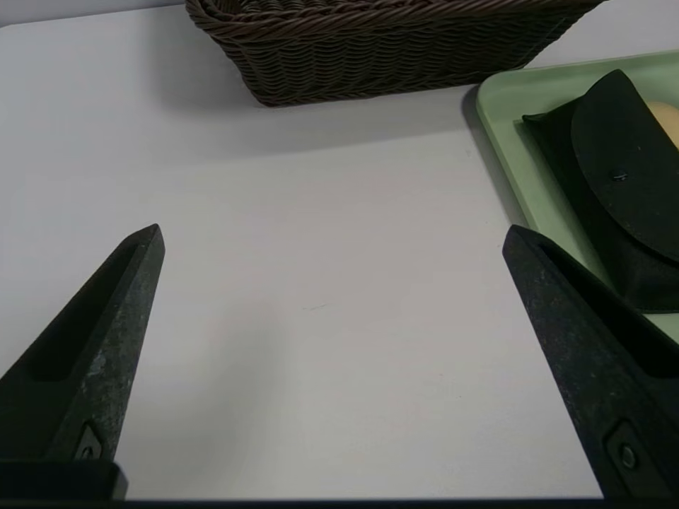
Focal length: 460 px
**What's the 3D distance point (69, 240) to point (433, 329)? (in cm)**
25.5

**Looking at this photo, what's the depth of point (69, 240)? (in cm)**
30.5

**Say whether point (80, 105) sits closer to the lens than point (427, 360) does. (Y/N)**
N

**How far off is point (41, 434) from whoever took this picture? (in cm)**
5.9

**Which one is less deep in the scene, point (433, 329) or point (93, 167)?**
point (433, 329)

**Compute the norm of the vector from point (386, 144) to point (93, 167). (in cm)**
22.8

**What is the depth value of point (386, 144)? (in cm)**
35.5

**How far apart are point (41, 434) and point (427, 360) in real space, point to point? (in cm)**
24.1

